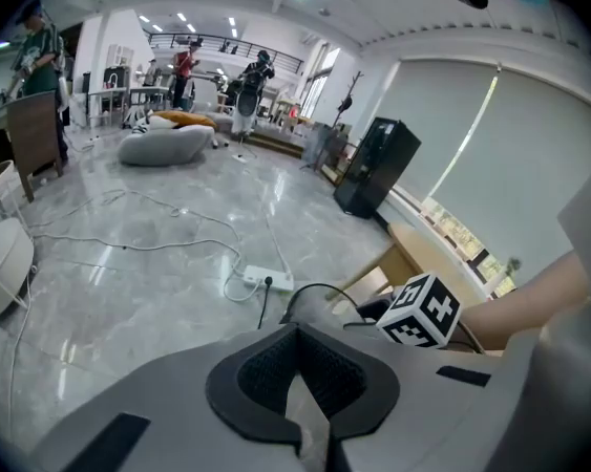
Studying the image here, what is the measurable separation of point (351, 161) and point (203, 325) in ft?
6.401

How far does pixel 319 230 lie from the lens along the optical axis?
1.211 meters

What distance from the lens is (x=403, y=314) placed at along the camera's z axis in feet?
0.487

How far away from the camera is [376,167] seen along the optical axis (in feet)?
4.508

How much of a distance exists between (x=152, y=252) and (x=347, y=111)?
363.0 cm

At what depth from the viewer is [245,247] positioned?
2.633 feet

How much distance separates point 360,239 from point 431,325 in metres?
1.313

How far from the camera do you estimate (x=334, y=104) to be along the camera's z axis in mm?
2962

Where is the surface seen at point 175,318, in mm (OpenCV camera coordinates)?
(-409, 278, 423)

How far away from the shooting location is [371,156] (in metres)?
1.411

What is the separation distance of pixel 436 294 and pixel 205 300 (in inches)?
25.56

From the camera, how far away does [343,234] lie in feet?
4.313

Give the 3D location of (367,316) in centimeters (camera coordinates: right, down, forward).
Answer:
(15.4, 16.9, 29.6)

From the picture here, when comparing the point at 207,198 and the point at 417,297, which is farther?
the point at 207,198

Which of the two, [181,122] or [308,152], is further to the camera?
[308,152]

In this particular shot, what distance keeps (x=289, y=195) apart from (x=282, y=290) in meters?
1.034

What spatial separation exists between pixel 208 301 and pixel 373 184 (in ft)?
5.469

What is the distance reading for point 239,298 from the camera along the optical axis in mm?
580

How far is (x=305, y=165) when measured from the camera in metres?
2.662

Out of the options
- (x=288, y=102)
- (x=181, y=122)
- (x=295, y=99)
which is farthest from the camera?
(x=295, y=99)

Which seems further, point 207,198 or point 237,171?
point 237,171

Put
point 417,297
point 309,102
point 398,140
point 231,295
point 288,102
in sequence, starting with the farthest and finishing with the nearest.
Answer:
point 309,102, point 288,102, point 398,140, point 231,295, point 417,297

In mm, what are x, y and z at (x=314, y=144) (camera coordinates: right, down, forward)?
(342, -1659, 2649)
